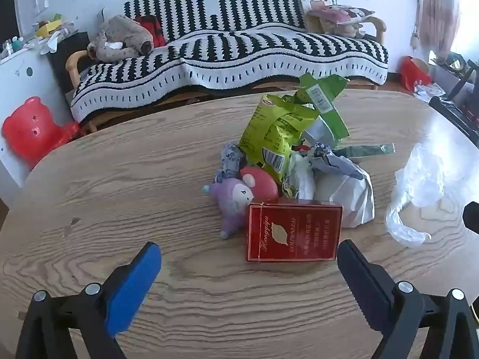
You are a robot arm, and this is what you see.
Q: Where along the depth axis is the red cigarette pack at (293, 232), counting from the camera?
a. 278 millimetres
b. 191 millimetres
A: b
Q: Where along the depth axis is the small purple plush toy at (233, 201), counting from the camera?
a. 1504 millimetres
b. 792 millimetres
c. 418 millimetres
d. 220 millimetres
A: d
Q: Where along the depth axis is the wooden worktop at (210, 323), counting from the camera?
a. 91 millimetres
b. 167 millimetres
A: b
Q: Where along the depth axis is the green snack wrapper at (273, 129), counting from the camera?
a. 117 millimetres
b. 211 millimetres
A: b
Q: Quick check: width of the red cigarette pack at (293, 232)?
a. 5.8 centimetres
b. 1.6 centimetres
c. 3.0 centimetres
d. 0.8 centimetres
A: a
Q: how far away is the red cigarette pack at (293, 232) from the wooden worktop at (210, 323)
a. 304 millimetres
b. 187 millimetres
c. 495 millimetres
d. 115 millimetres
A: d
